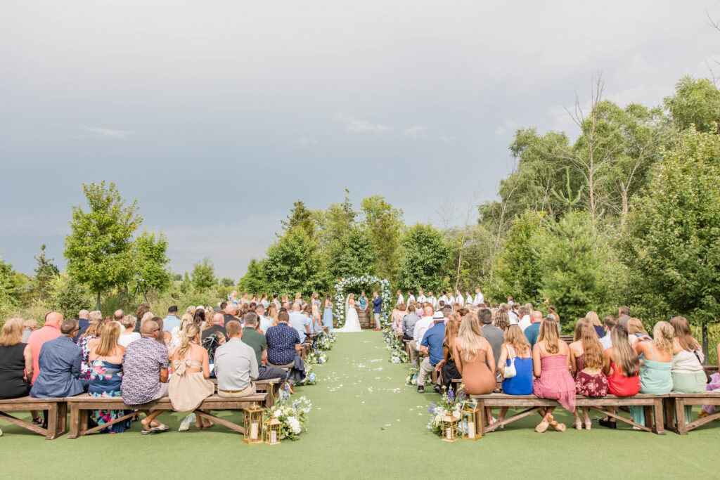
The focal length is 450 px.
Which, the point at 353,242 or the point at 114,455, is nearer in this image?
the point at 114,455

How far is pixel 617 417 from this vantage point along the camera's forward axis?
5.86 m

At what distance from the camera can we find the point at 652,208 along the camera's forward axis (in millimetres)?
10797

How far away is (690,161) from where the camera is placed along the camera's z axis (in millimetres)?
11328

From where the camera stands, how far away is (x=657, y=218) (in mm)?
10523

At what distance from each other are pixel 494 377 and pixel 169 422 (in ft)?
15.9

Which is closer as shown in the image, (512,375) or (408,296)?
(512,375)

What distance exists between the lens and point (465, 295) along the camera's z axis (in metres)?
31.4

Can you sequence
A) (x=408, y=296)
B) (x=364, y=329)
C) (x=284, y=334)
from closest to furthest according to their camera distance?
1. (x=284, y=334)
2. (x=364, y=329)
3. (x=408, y=296)

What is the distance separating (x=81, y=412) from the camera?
602cm

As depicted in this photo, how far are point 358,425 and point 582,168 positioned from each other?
34.7 meters

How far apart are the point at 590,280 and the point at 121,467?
11282 millimetres

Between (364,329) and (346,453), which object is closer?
(346,453)

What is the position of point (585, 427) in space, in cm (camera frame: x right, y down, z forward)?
(307, 256, 609)

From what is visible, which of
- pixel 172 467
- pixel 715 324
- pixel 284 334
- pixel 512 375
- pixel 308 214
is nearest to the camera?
pixel 172 467

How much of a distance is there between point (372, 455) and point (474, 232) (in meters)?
36.9

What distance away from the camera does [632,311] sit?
12422 mm

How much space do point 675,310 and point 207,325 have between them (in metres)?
10.5

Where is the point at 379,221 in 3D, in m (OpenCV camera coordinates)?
(1.81, -1.71, 41.78)

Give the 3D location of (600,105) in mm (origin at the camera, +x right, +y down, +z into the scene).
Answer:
(19782, -11122, 36812)

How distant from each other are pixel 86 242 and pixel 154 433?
19479mm

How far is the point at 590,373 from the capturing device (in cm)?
591

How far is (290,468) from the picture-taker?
4.81 meters
